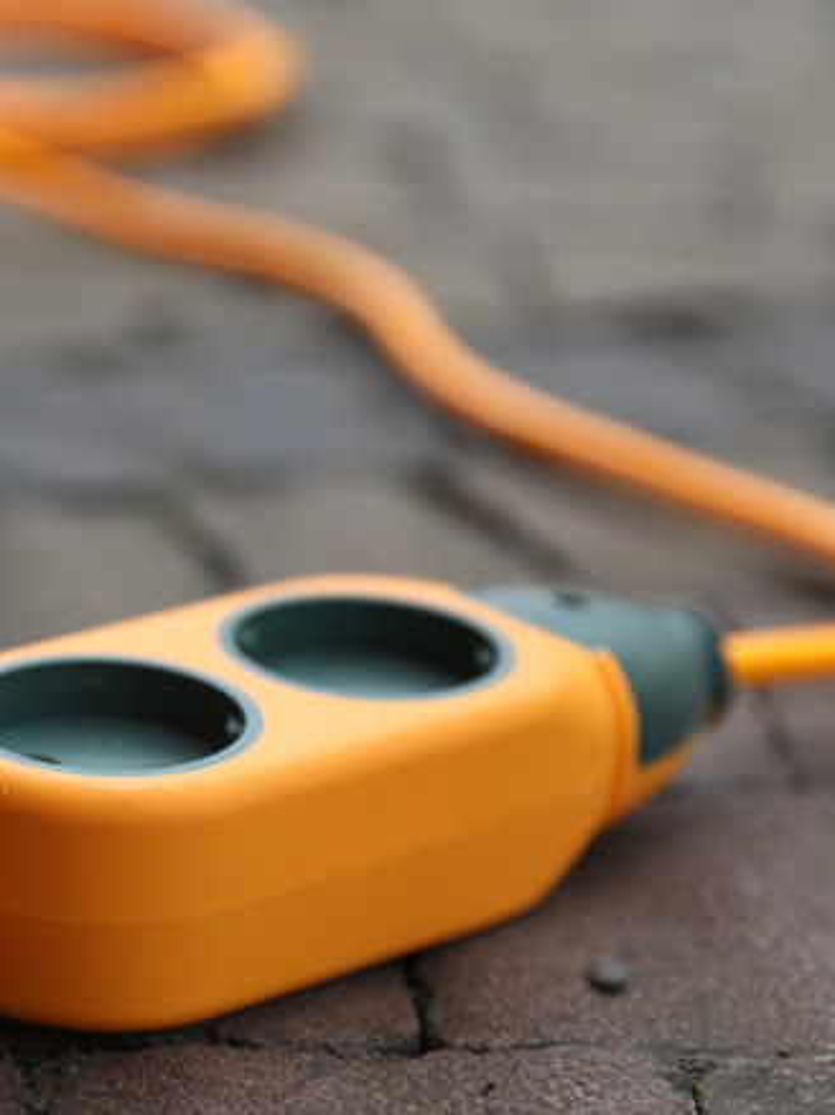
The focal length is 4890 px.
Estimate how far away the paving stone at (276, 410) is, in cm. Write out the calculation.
Edge pixels: (121, 393), (431, 443)
Actual span ≈ 6.3 cm
Span in pixels = sqrt((431 - 121)^2 + (443 - 393)^2) = 314 px
Depth = focal length * actual span / span in pixels = 4890 * 6.3 / 314 = 98.1 cm
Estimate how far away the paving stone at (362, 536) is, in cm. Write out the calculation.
Edge pixels: (194, 498), (530, 574)
Actual span ≈ 6.4 cm
Span in pixels = sqrt((530 - 194)^2 + (574 - 498)^2) = 344 px
Depth = focal length * actual span / span in pixels = 4890 * 6.4 / 344 = 91.0 cm
